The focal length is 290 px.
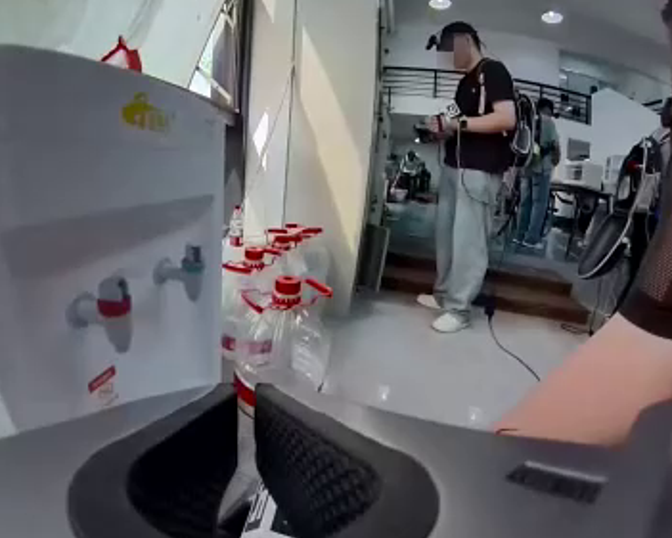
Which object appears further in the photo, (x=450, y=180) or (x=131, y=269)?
(x=450, y=180)

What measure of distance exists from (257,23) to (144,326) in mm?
1613

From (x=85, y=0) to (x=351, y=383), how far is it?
4.206ft

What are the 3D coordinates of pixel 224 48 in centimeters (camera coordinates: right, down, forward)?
(-51.6, -116.8, 119.7)

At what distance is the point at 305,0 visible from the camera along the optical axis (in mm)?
1119

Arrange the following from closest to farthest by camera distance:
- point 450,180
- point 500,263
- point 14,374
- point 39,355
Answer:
point 14,374, point 39,355, point 450,180, point 500,263

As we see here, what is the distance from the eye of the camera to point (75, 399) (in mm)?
172

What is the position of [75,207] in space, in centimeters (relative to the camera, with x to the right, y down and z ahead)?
(-15.8, -3.7, 12.9)

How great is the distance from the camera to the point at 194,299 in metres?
0.284

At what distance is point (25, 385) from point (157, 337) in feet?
0.522

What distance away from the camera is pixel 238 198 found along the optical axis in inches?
57.34

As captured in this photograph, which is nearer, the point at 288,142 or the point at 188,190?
the point at 188,190

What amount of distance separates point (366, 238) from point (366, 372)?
0.912 m

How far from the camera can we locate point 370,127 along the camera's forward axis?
1.301m

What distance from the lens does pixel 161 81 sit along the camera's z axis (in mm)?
177

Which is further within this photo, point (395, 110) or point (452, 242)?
point (395, 110)

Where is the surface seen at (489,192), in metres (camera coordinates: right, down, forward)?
(0.725, -0.337, 1.334)

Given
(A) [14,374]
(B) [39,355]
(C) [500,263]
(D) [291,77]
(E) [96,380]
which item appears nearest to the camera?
(A) [14,374]

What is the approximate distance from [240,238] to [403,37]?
621.9 cm

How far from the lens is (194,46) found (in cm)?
103.0

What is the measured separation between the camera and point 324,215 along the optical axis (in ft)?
4.783

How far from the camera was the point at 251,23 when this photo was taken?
1160 mm

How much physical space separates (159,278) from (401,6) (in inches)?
282.75
